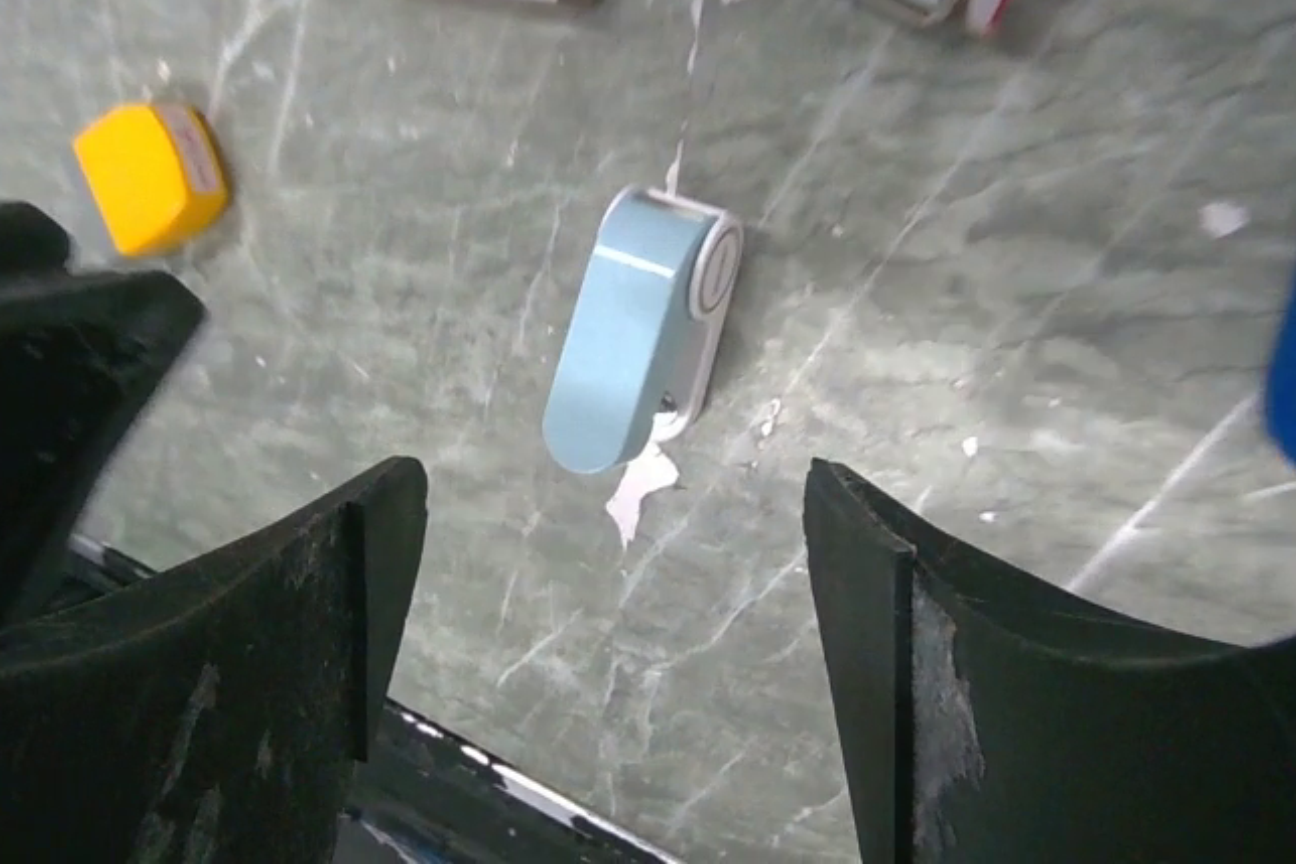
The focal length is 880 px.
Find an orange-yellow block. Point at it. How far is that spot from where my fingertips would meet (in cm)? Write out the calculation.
Where the fingertips would meet: at (612, 486), depth ≈ 14.9 cm
Orange-yellow block: at (148, 150), depth ≈ 27.8 cm
Ahead = object depth − fingertip depth = 27.8 − 14.9 = 12.9 cm
Right of the fingertips ≈ -15.4 cm
Down from the fingertips ≈ -9.1 cm
Straight-line distance = √(ahead² + right² + down²) = √(12.9² + (-15.4)² + (-9.1)²) = 22.1 cm
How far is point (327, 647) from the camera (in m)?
0.108
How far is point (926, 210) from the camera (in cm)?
19.4
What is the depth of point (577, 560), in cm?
26.7
